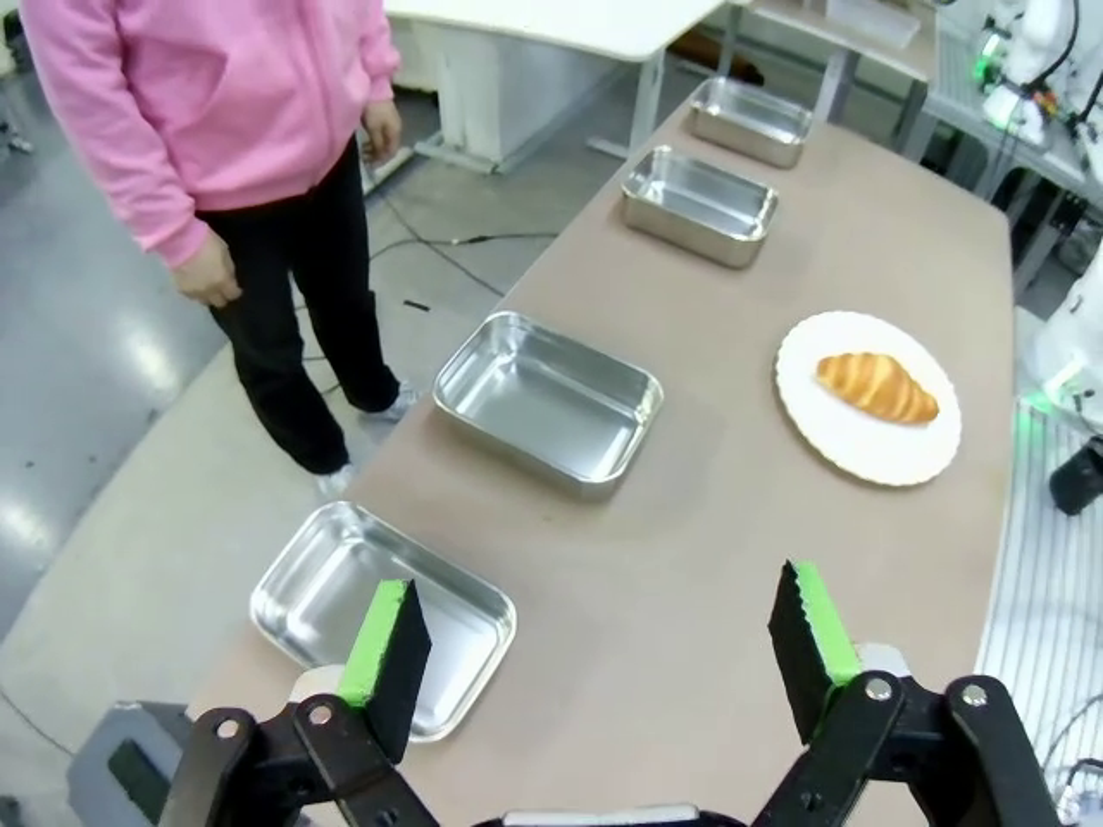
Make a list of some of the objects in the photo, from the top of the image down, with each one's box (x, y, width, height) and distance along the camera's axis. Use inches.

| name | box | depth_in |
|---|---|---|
| rectangular metal tray | [691, 78, 122, 91] | 35.7 |
| rectangular metal tray | [622, 146, 155, 123] | 30.2 |
| white plate | [776, 312, 186, 174] | 22.7 |
| rectangular metal tray | [434, 312, 230, 186] | 23.4 |
| croissant | [817, 353, 122, 71] | 22.7 |
| black cup | [1050, 436, 53, 79] | 26.3 |
| rectangular metal tray | [250, 503, 267, 238] | 18.9 |

